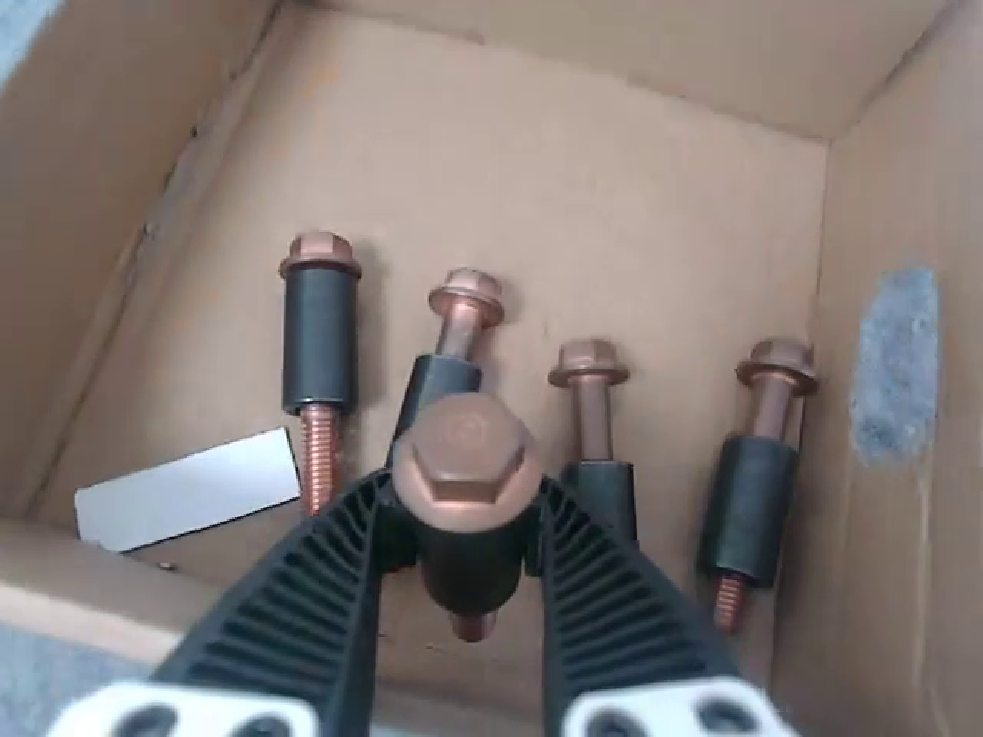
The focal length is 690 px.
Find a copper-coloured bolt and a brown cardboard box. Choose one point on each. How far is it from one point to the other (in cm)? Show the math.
Copper-coloured bolt: at (466, 300), depth ≈ 17.5 cm
Brown cardboard box: at (503, 138), depth ≈ 21.1 cm
Gap across the image ≈ 5.3 cm
Depth gap = 21.1 - 17.5 = 3.6 cm
Distance = √(gap across the image² + depth gap²) = √(5.3² + 3.6²) = 6.4 cm
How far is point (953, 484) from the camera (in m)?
0.134
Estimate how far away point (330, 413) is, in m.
0.167
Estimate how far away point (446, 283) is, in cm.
17.6
